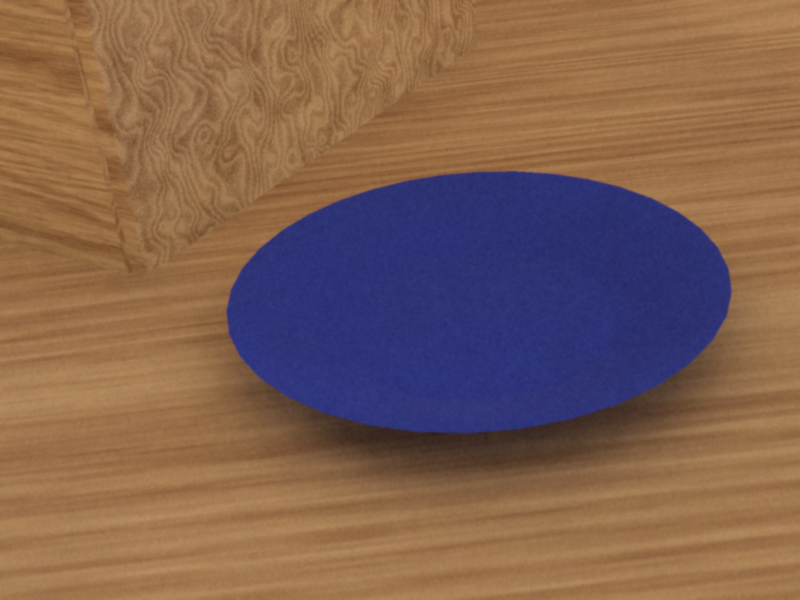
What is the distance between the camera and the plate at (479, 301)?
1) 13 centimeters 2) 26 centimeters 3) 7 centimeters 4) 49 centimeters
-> 4) 49 centimeters
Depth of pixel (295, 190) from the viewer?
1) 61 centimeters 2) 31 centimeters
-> 1) 61 centimeters
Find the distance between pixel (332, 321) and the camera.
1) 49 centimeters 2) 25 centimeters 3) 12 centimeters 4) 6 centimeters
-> 1) 49 centimeters
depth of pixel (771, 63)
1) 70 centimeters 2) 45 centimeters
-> 1) 70 centimeters
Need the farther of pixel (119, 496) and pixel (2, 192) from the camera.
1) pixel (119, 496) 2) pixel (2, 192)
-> 2) pixel (2, 192)
